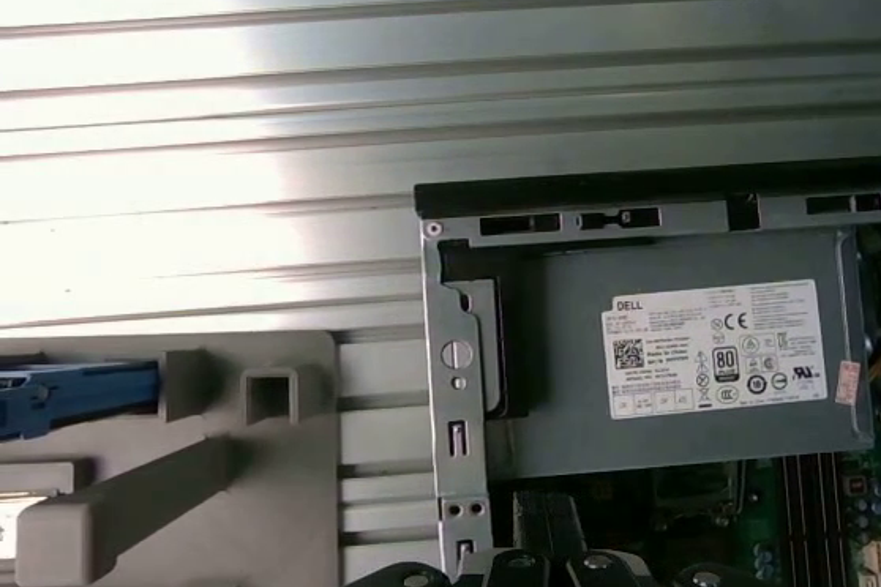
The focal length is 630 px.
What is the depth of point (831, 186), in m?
0.212
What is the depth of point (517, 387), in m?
0.207
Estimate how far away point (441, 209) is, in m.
0.206
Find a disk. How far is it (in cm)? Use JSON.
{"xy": [79, 388], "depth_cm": 26.5}
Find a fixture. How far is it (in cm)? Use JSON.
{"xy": [239, 483], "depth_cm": 36.1}
